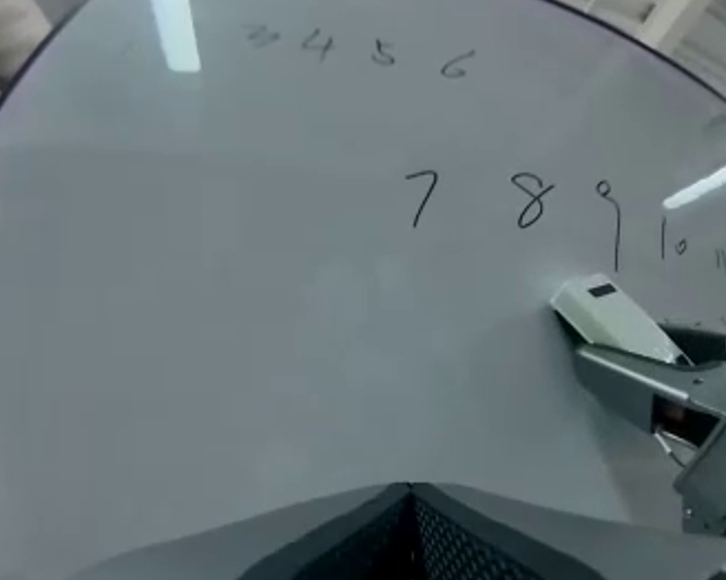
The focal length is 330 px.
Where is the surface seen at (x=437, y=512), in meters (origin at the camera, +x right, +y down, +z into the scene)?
(0.019, 0.062, 0.079)

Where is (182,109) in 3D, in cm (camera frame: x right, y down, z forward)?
(-16.0, -15.7, 26.4)

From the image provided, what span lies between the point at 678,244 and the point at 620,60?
0.328 m

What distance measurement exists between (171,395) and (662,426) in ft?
0.974

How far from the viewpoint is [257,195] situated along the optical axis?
241 mm

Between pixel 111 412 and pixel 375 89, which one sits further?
pixel 375 89

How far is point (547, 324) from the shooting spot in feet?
0.736

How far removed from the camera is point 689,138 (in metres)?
0.334

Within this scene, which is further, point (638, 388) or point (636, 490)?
point (636, 490)

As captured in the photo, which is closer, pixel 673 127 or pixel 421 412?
pixel 421 412

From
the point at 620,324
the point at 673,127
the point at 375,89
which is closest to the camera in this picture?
the point at 620,324

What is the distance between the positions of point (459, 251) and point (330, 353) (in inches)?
4.62

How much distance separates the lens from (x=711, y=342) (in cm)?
15.7

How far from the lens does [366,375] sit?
206mm

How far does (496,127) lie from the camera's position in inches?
11.12

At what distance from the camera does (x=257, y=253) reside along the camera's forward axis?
22.7cm

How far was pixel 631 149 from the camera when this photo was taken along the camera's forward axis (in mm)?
301

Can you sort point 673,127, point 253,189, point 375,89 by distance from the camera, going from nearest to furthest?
point 253,189 < point 375,89 < point 673,127

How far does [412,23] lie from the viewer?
326mm

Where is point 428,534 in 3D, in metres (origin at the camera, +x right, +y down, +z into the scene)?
(0.017, 0.072, 0.082)

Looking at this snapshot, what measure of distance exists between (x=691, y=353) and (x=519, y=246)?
15.5cm

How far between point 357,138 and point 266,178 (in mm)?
79

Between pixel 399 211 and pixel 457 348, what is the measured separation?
0.109 m
